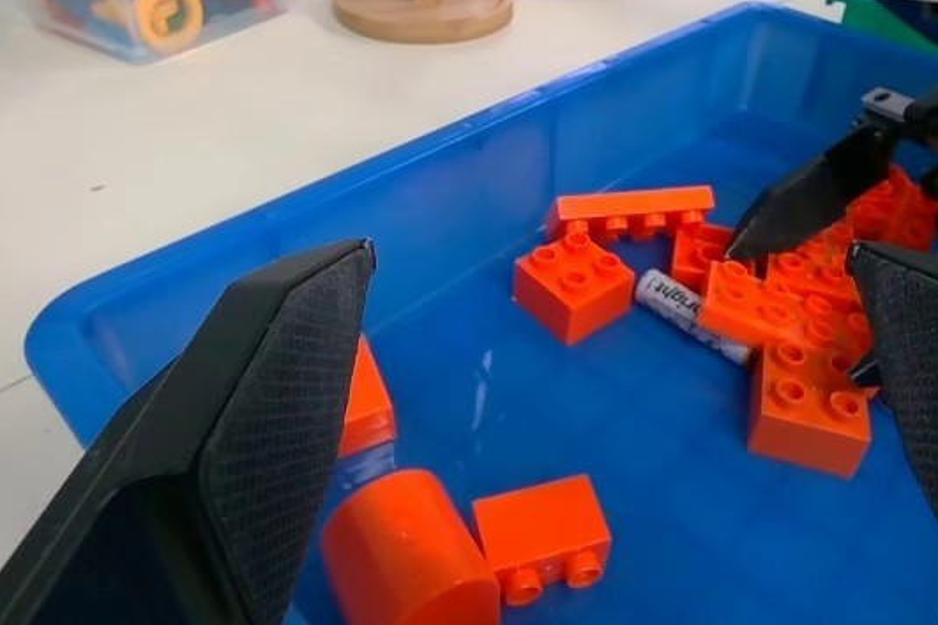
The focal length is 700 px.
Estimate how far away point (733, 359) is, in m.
0.235
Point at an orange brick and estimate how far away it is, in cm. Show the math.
Position in the image: (543, 534)
Edge pixels: (530, 488), (558, 581)
Apparent size = √((558 - 530)² + (581 - 488)²) = 97 px
True size ≈ 2.3 cm
Depth = focal length × true size / apparent size = 700 × 2.3 / 97 = 16.6 cm
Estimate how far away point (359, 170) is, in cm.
21.3
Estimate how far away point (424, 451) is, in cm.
20.7
